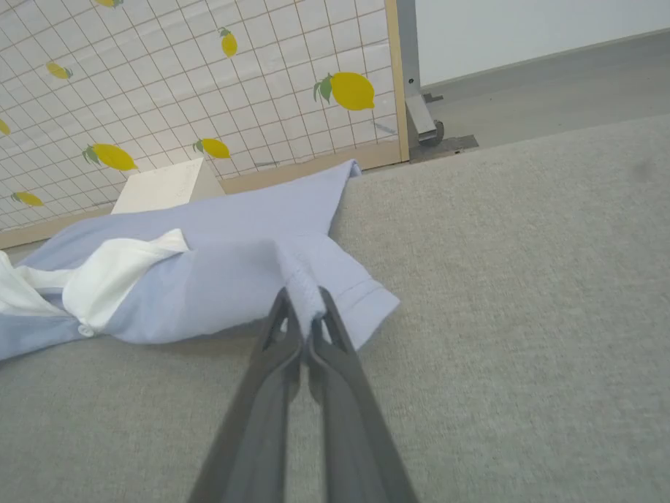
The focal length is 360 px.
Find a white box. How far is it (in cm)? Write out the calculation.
Pixel: (167, 187)
Edges: (117, 199), (215, 175)
Apparent size = sqrt((215 - 117)^2 + (199 - 175)^2) = 101 px
Real size ≈ 22.8 cm
Depth = focal length * real size / apparent size = 360 * 22.8 / 101 = 81.3 cm
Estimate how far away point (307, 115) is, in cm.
70.1
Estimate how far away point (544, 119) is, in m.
0.721
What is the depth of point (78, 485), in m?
0.203
